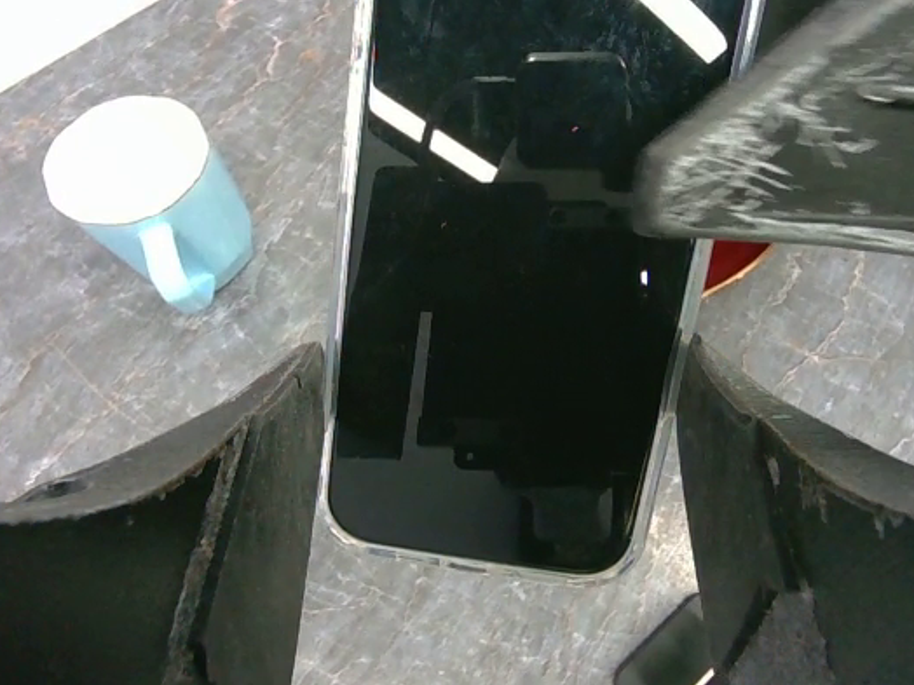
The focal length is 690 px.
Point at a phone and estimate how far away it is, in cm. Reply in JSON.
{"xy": [552, 6], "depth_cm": 12.4}
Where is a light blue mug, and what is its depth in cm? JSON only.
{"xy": [133, 171], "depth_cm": 35.3}
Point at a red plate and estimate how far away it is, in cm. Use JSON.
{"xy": [735, 258], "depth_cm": 44.1}
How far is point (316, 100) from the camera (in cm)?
51.7
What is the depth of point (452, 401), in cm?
14.3
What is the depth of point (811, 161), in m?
0.100
